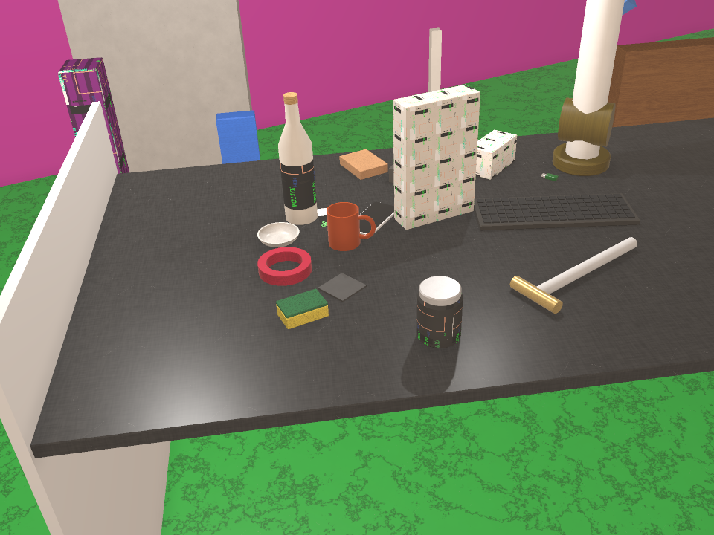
### Camera-to-bottle seen at (x=297, y=167) range in cm? Answer in JSON.
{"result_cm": 160}

### 300 centimeters: is the box seen at (x=494, y=153) farther than that from the camera? Answer in JSON.
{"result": false}

### Give me the direct distance from the surface at (x=33, y=195) to the bottle seen at (x=297, y=167). I need it in cm. Answer in JSON.
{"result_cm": 269}

### So how far is the phone seen at (x=378, y=215) from the bowl seen at (x=278, y=234) in cm? Answer in JSON.
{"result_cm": 24}

### Which has the lower depth value, the surface at (x=457, y=317) or the phone seen at (x=378, y=215)? Answer in JSON.
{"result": "surface at (x=457, y=317)"}

### The box seen at (x=494, y=153) to the surface at (x=363, y=159), how far in cm? Answer in JSON.
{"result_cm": 34}

### What's the depth of the surface at (x=33, y=195) in this frame in cm? Answer in JSON.
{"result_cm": 378}

